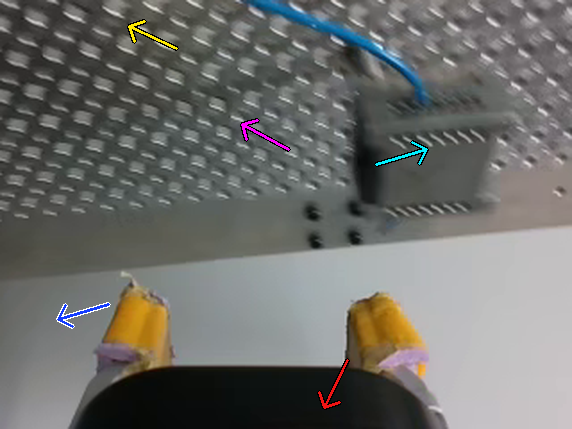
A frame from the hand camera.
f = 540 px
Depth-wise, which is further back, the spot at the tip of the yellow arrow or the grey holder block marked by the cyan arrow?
The spot at the tip of the yellow arrow
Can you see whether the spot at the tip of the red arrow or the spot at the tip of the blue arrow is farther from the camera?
The spot at the tip of the blue arrow
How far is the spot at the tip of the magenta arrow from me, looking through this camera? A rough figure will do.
Approx. 32 cm
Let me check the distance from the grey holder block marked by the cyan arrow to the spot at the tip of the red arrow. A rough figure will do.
Approx. 11 cm
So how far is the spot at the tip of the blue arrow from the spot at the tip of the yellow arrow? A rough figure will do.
Approx. 67 cm
